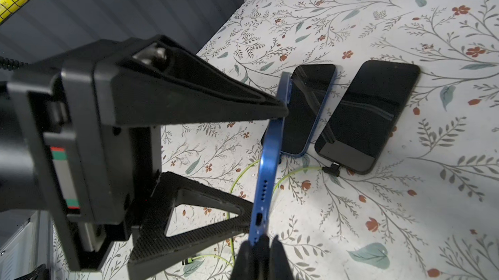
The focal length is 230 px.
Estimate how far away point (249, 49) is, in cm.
48.7
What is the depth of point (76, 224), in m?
0.105
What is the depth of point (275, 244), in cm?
9.1
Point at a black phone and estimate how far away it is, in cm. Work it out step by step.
Pixel: (354, 135)
Endpoints: (342, 97), (394, 124)
Size in pixels = √((394 − 342)² + (124 − 97)²) = 59 px
Real size ≈ 6.9 cm
Distance = focal length × real size / size in pixels = 230 × 6.9 / 59 = 26.9 cm
